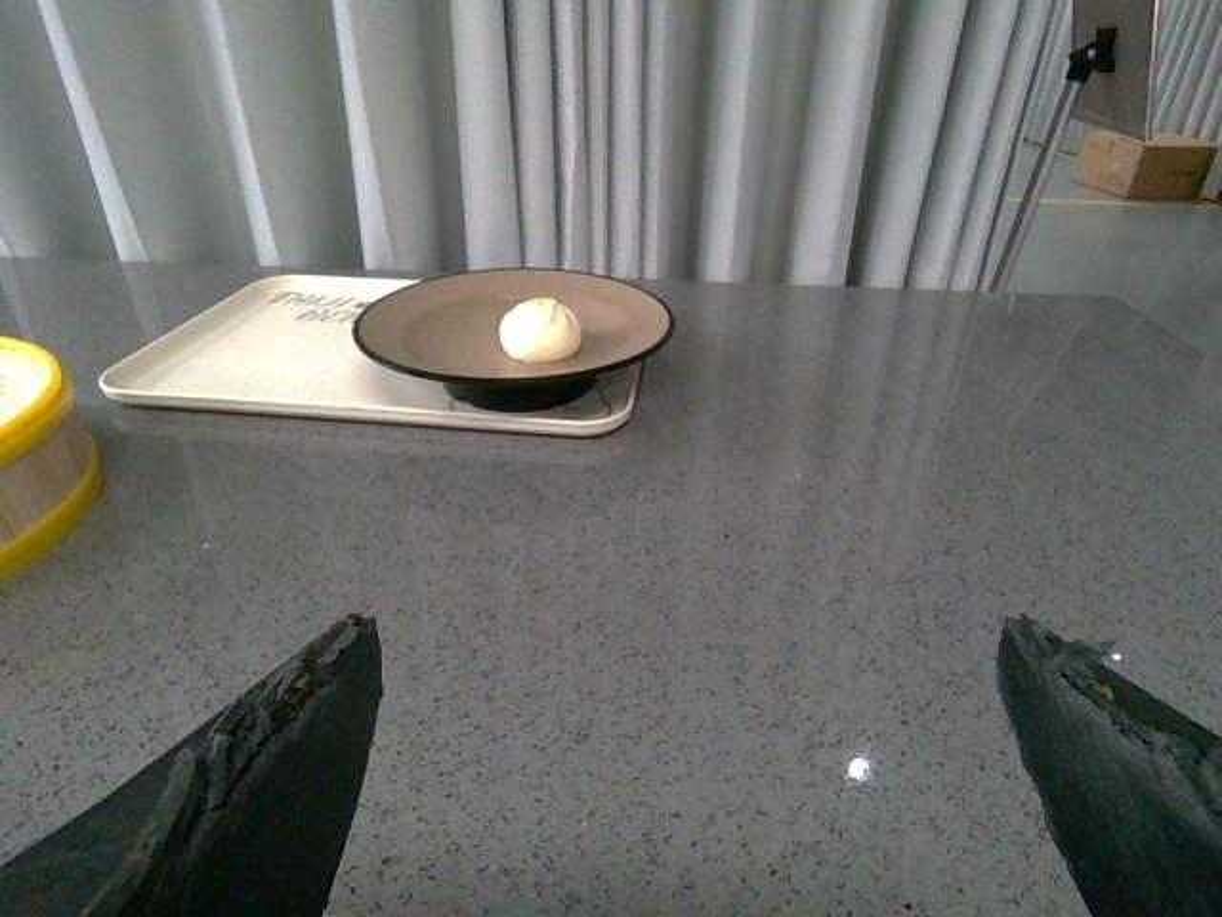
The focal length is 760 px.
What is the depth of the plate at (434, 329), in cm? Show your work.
Physical size ≈ 20.9 cm
Edges: (356, 340), (665, 340)
Size in the image = 665 − 356 = 309 px
Distance = focal length × physical size ÷ size in the image = 760 × 20.9 ÷ 309 = 51.4 cm
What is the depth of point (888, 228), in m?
0.764
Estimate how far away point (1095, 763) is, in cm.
8.2
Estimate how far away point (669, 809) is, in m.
0.260
